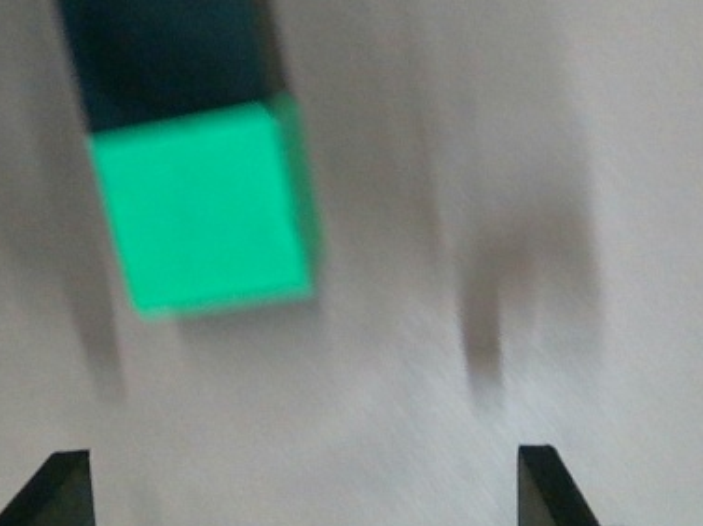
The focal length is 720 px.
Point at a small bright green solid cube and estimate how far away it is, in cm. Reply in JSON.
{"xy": [204, 211], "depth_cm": 13.4}
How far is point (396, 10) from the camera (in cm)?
16.6
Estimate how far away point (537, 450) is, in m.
0.14
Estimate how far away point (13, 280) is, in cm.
18.0
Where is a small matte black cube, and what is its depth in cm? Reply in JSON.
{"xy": [165, 25], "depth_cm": 12.8}
